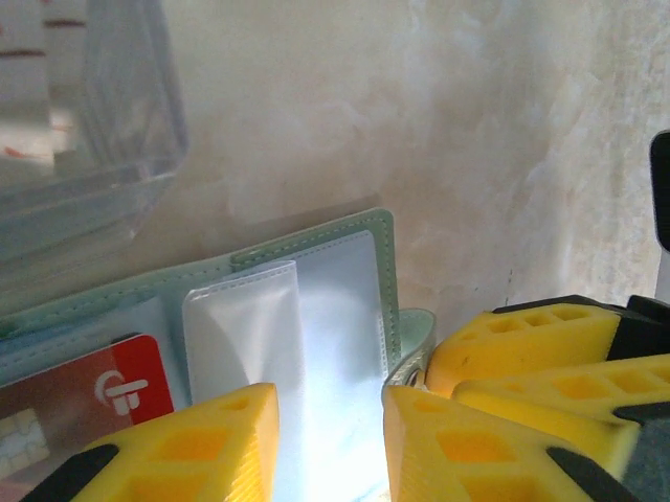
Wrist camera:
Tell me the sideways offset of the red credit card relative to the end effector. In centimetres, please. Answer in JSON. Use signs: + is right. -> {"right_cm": -5.0}
